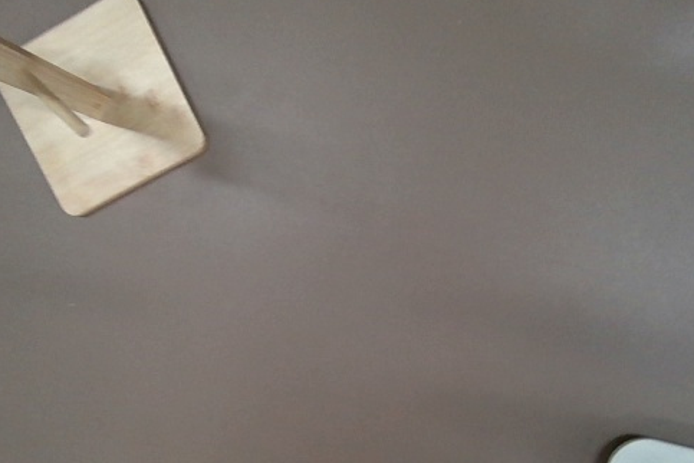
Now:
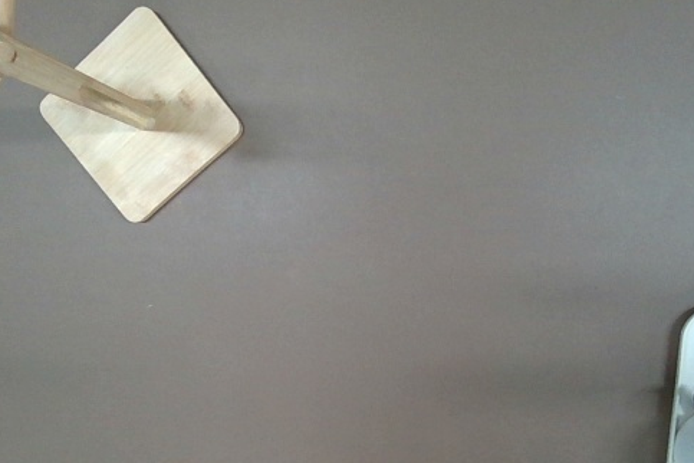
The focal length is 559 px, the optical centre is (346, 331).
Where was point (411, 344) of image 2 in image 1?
[335, 407]
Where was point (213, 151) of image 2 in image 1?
[170, 160]
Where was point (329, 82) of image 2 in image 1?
[308, 118]
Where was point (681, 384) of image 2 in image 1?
out of view
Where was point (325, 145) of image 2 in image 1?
[289, 182]
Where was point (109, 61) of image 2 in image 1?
[78, 38]
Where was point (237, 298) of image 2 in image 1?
[165, 318]
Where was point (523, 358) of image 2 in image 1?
[446, 447]
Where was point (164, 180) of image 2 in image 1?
[111, 178]
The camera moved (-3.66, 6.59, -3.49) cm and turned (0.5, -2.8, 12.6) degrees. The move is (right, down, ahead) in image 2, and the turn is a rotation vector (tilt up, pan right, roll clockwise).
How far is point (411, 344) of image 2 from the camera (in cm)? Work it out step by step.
Match in image 1: (335, 407)
Lens distortion: small
With the camera's turn undone = (335, 407) rotated by (-0.5, 2.8, -12.6) degrees = (380, 410)
Shift in y = 410 − 344 = 66 px
Pixels from centre = 410 − 331 = 79 px
Depth = (focal length × move down − pixels from centre × move ahead) / shift = (559 × 6.59 − 79 × (-3.49)) / 66 = (3683.81 − (-275.71)) / 66 = 3959.52 / 66 = 60.0 cm
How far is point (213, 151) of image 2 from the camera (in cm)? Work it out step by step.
Match in image 1: (170, 160)
Lens distortion: small
With the camera's turn undone = (170, 160) rotated by (-0.5, 2.8, -12.6) degrees = (168, 207)
Shift in y = 207 − 151 = 56 px
Pixels from centre = 207 − 331 = -124 px
Depth = (focal length × move down − pixels from centre × move ahead) / shift = (559 × 6.59 − (-124) × (-3.49)) / 56 = (3683.81 − 432.76) / 56 = 3251.05 / 56 = 58.1 cm
